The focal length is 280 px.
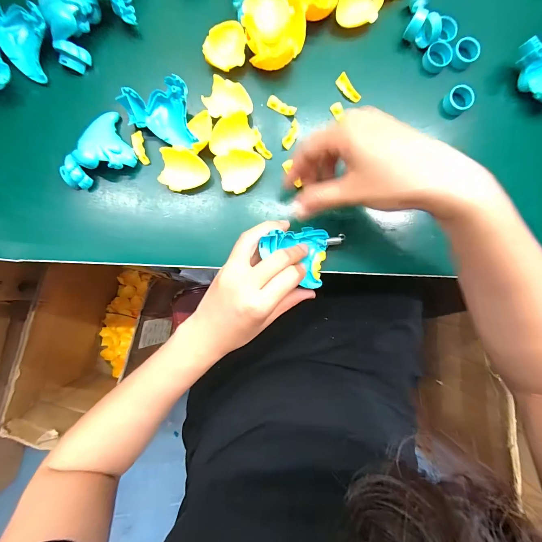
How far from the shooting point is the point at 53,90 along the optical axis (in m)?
0.28

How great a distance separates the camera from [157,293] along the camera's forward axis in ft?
2.03

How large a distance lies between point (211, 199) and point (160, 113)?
97 millimetres

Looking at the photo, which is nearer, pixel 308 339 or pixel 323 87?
pixel 323 87

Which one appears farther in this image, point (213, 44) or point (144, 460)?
point (144, 460)

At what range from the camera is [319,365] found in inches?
14.47

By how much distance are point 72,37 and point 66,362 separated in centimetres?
78.5

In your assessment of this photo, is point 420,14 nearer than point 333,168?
No

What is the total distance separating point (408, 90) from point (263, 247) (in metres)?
0.23

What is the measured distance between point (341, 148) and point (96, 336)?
949mm

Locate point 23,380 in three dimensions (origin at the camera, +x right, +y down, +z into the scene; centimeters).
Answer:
(-53.7, 23.8, 60.2)

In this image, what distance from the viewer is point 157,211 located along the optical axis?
0.907 ft

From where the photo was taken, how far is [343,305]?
0.38 meters

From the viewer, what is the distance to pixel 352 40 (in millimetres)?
289

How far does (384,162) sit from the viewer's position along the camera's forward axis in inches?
7.33

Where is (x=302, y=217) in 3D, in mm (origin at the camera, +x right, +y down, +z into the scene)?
(27, -46, 237)

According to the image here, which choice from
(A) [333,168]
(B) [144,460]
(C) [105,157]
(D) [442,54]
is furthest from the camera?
(B) [144,460]

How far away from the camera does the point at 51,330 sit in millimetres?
675

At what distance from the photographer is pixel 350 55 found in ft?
0.95

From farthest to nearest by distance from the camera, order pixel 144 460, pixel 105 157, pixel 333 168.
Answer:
pixel 144 460, pixel 105 157, pixel 333 168

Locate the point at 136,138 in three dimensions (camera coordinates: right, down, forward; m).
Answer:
(-0.129, -0.127, 0.267)

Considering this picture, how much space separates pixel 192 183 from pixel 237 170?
0.04 m
